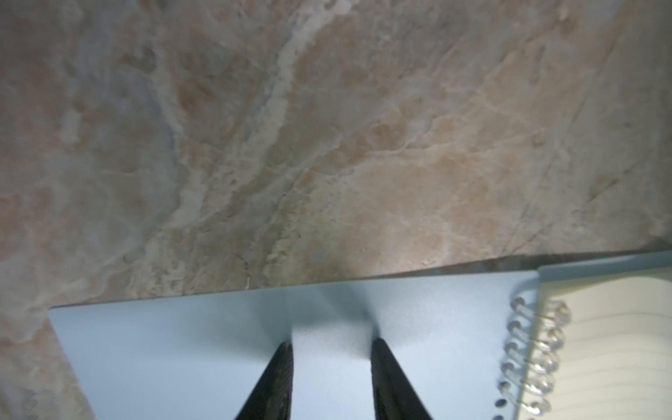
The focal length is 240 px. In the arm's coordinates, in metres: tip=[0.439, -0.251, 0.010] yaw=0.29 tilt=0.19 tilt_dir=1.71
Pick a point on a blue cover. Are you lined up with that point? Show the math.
Blue cover: at (182, 345)
Where the gripper would land: (332, 346)
Gap right in the image ≈ -0.060 m
Gap up in the image ≈ 0.001 m
Image right, in the arm's axes = (cos(yaw), sin(yaw)) = (cos(0.29), sin(0.29)) = (0.958, 0.286)
Image up, in the arm's axes = (-sin(yaw), cos(yaw)) = (-0.286, 0.958)
Move = gap right × image right + gap up × image up = -0.060 × (0.958, 0.286) + 0.001 × (-0.286, 0.958) = (-0.058, -0.016) m
New position = tip + move = (0.439, -0.251) + (-0.058, -0.016) = (0.381, -0.267) m
Length of the move = √((-0.058)² + (-0.016)²) = 0.060 m
Lined up (within 0.02 m)? 0.060 ≥ 0.02, so no
